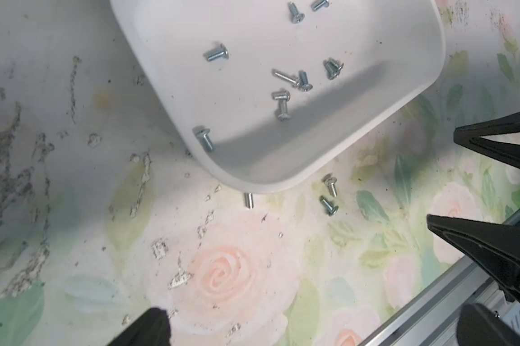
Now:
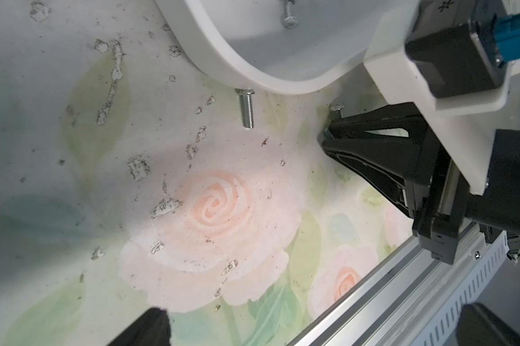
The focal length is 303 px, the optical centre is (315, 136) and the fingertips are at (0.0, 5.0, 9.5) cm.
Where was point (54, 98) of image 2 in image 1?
[101, 201]
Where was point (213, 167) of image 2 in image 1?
[219, 243]
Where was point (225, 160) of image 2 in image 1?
[229, 236]
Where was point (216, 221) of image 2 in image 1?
[221, 289]
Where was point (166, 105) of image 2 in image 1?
[182, 196]
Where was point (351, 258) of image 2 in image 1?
[350, 320]
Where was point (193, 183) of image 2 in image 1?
[203, 258]
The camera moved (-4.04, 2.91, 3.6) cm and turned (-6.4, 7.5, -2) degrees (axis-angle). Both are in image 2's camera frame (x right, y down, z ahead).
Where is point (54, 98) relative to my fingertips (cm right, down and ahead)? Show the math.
Match in image 1: (101, 201)
Lens distortion: small, but non-square pixels can throw off triangulation
Depth: about 13.9 cm
Right of the camera = (x - centre x) * depth / focal length = (54 - 315) * 13.9 / 303 = -12.0 cm
Down from the camera = (y - centre y) * depth / focal length = (98 - 136) * 13.9 / 303 = -1.7 cm
Offset = (right, down, depth) - fingertips = (-12.0, -1.7, 13.9) - (0.0, 5.0, 9.5) = (-12.0, -6.7, 4.4) cm
Would closing now pinch that exact spot? no
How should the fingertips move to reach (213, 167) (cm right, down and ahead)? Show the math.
Match in image 1: (219, 243)
Lens distortion: small, but non-square pixels can throw off triangulation
Depth: about 18.3 cm
Right of the camera = (x - centre x) * depth / focal length = (213 - 315) * 18.3 / 303 = -6.2 cm
Down from the camera = (y - centre y) * depth / focal length = (167 - 136) * 18.3 / 303 = 1.9 cm
Offset = (right, down, depth) - fingertips = (-6.2, 1.9, 18.3) - (0.0, 5.0, 9.5) = (-6.2, -3.1, 8.8) cm
Would closing now pinch that exact spot? no
